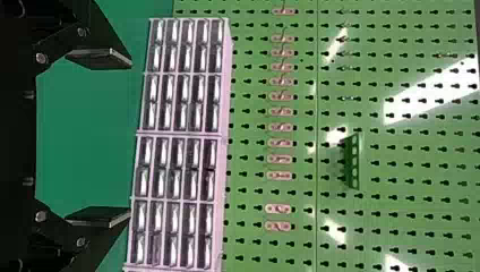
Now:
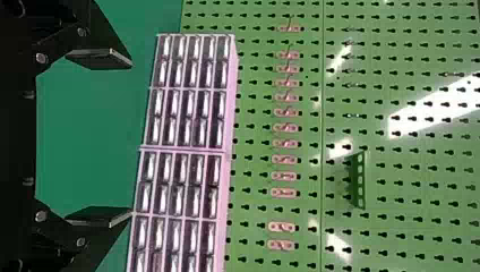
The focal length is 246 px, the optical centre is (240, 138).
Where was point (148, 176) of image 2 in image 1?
[146, 161]
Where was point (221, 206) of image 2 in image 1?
[218, 189]
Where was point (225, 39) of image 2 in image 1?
[219, 22]
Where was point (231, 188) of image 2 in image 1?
[228, 172]
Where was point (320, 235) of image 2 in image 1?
[316, 215]
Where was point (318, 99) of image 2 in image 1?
[313, 82]
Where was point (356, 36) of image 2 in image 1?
[350, 18]
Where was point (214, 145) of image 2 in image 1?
[210, 129]
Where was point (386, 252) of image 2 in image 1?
[379, 230]
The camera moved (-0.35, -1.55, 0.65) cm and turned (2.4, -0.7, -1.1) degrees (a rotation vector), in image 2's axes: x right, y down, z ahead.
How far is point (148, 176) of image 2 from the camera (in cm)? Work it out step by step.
In image 1: (146, 161)
Lens distortion: small
With the camera's turn undone = (146, 161) rotated by (-2.4, 0.7, 1.1) degrees = (148, 170)
Shift in y = 170 − 176 = -6 px, too small to triangulate
Estimated depth ≈ 61.3 cm
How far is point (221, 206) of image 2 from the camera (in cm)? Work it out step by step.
In image 1: (218, 189)
Lens distortion: small
With the camera's turn undone = (218, 189) rotated by (-2.4, 0.7, 1.1) degrees = (220, 199)
Shift in y = 199 − 206 = -7 px, too small to triangulate
Estimated depth ≈ 62.7 cm
